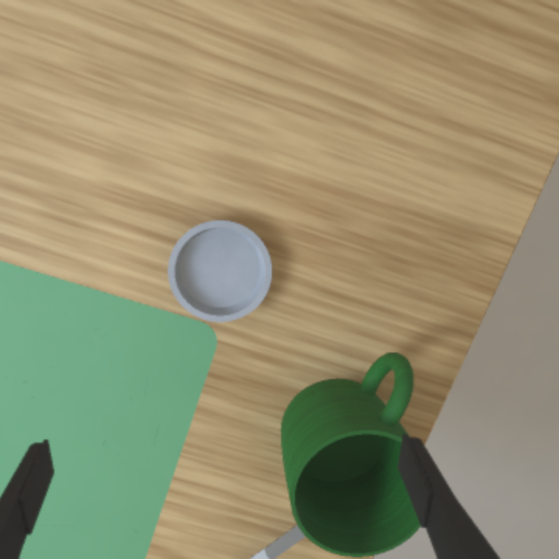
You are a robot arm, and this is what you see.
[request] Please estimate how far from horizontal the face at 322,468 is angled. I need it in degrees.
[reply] 0
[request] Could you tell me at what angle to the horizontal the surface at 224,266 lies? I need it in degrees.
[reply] 0
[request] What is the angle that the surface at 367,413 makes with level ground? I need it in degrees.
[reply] 89
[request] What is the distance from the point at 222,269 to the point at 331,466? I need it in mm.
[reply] 147
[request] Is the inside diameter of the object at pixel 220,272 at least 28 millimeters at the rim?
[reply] Yes
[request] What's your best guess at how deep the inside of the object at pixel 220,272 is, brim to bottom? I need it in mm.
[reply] 9
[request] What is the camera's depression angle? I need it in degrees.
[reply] 75
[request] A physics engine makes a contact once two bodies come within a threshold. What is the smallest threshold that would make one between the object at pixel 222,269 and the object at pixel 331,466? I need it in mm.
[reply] 64
